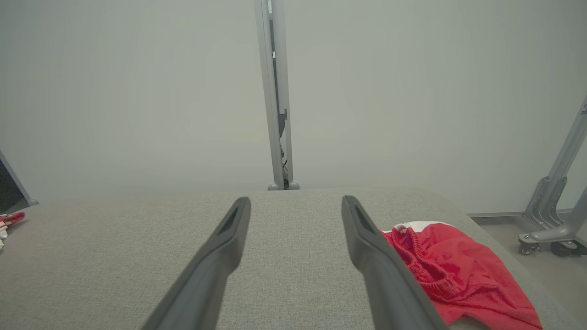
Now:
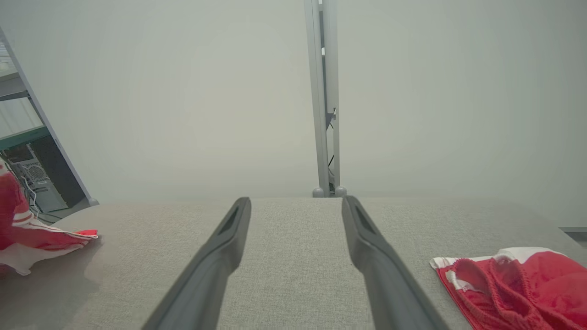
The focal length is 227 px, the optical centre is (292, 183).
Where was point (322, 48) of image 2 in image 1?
[272, 52]
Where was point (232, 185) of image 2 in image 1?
[188, 182]
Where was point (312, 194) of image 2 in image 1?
[268, 189]
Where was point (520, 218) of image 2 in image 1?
[429, 201]
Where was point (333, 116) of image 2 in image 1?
[285, 117]
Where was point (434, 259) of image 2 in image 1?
hidden
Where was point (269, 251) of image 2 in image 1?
hidden
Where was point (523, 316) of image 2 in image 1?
[409, 266]
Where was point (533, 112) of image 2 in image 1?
[450, 117]
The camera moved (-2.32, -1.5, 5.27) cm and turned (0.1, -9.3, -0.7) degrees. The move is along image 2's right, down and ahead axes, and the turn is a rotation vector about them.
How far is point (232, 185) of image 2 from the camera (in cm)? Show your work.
Match in image 1: (188, 182)
Lens distortion: small
Without the rotation = (188, 182) rotated by (-0.1, 9.3, 0.7) degrees = (230, 181)
Shift in y = 181 - 185 = -4 px, too small to triangulate
Estimated depth ~ 81.5 cm
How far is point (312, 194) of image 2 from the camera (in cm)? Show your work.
Match in image 1: (268, 189)
Lens distortion: small
Without the rotation = (268, 189) rotated by (-0.1, 9.3, 0.7) degrees = (305, 189)
Shift in x = 305 - 312 = -7 px, too small to triangulate
Estimated depth ~ 78.7 cm
